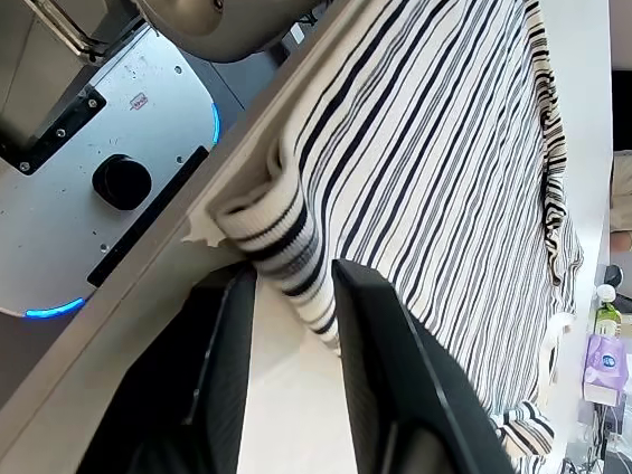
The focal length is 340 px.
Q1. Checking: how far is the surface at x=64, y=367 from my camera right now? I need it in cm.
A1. 7.1 cm

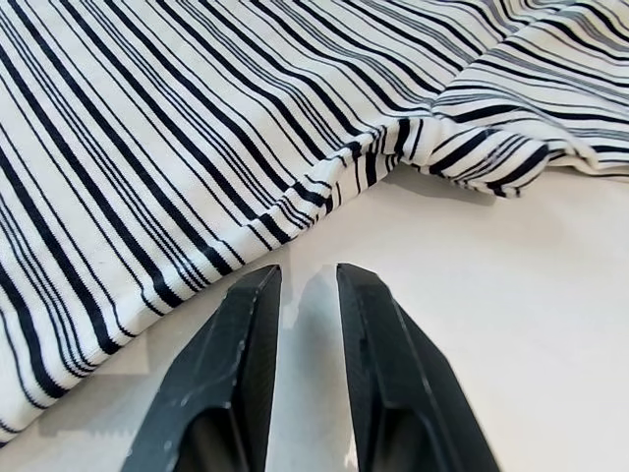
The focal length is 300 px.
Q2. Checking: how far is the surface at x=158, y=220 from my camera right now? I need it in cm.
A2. 11.7 cm

